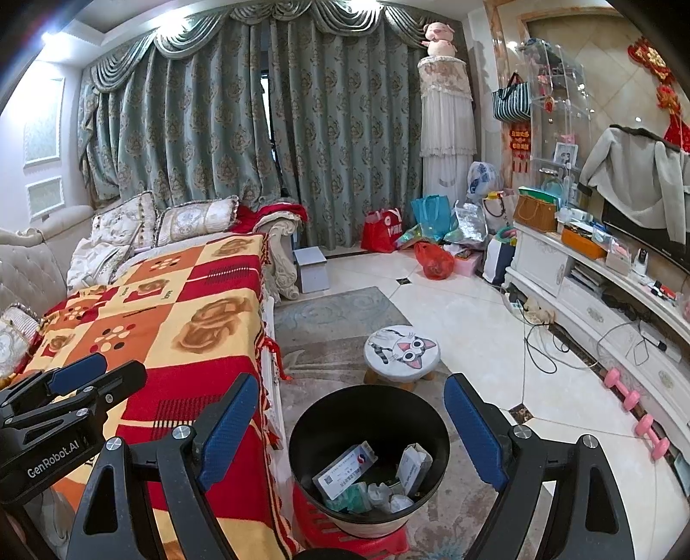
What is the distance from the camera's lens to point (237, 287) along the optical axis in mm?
644

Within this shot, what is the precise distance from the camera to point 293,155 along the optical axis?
1839mm

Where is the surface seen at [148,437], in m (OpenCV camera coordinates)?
(-0.282, 0.186, 0.266)

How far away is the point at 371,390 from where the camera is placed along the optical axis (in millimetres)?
375

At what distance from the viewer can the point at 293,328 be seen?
131.3 centimetres

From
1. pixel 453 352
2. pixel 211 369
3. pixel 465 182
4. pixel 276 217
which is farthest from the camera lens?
pixel 465 182

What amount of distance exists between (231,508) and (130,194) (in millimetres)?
2358

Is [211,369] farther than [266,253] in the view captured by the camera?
No

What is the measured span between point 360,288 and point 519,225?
106.2 centimetres

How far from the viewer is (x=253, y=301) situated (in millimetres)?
610

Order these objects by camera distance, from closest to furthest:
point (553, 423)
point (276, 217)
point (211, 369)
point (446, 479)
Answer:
point (211, 369) → point (446, 479) → point (553, 423) → point (276, 217)

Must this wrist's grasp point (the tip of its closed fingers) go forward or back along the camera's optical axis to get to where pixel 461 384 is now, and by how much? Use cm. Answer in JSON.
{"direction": "back", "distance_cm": 3.0}

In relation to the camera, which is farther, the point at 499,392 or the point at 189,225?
the point at 189,225

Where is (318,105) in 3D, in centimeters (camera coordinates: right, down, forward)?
(-22.9, -158.2, 164.5)

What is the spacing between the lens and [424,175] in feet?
6.854

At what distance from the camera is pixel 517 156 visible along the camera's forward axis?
143.0 centimetres

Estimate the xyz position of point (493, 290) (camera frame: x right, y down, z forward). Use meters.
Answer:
(0.959, -0.105, 1.565)

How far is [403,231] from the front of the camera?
7.447ft

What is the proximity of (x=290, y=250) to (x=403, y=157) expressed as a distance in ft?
4.455

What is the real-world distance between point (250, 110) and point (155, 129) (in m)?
0.795

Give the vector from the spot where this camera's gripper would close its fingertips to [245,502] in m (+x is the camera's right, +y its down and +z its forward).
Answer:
(-0.111, 0.174, 0.084)

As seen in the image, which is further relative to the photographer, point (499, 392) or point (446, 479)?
point (499, 392)

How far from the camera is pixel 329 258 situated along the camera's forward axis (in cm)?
210.3

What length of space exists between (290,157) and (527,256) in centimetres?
182.8

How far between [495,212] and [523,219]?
44.4 cm

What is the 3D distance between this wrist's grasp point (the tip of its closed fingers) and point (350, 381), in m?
0.909

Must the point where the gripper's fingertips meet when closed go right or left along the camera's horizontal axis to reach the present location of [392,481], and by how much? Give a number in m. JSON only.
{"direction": "right", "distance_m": 0.075}
